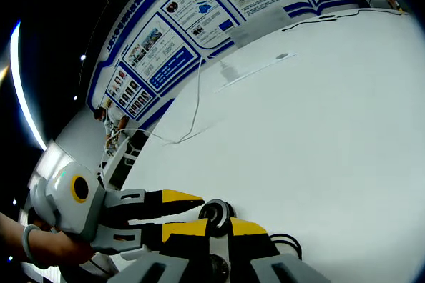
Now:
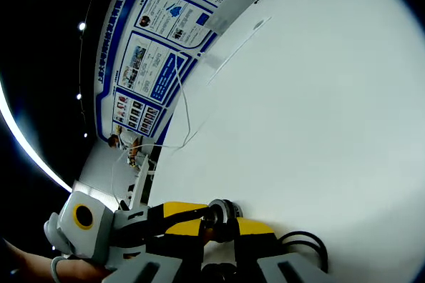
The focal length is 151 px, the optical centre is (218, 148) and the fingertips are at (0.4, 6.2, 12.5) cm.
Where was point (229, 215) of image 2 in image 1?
[228, 215]
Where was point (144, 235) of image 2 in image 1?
[136, 217]
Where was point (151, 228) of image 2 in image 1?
[145, 211]
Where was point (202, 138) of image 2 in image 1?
[203, 140]
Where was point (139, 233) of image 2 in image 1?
[132, 215]
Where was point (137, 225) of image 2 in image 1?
[130, 206]
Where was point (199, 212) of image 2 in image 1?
[195, 203]
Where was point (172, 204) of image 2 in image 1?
[170, 192]
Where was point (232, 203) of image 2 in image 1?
[228, 204]
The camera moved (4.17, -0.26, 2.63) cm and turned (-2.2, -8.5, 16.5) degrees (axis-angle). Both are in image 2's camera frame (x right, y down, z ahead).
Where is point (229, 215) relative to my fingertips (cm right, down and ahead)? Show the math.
In image 1: (228, 215)
Lens distortion: small
With the camera's turn undone = (228, 215) rotated by (2.2, 8.5, -16.5) degrees = (269, 201)
Shift in x = 269 − 229 = 40 px
Pixels from centre = 269 − 218 = 51 px
Depth = (focal length × move right − pixels from centre × move ahead) / shift = (151 × 4.17 − 51 × 2.63) / 40 = (629.67 − 134.13) / 40 = 495.54 / 40 = 12.4 cm
Right of the camera ≈ 0.9 cm
Down from the camera ≈ 5.9 cm
From the fingertips = (right, down, depth) − fingertips = (0.9, 5.9, 12.4) − (0.4, 6.2, 12.5) = (0.5, -0.3, -0.1) cm
Between the fingers? yes
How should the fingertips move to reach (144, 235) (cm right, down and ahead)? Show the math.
In image 1: (136, 217)
Lens distortion: too large to triangulate
Estimated depth ≈ 13.3 cm
Right of the camera ≈ -8.3 cm
Down from the camera ≈ 9.8 cm
From the fingertips = (right, down, depth) − fingertips = (-8.3, 9.8, 13.3) − (0.4, 6.2, 12.5) = (-8.7, 3.6, 0.8) cm
Between the fingers? no
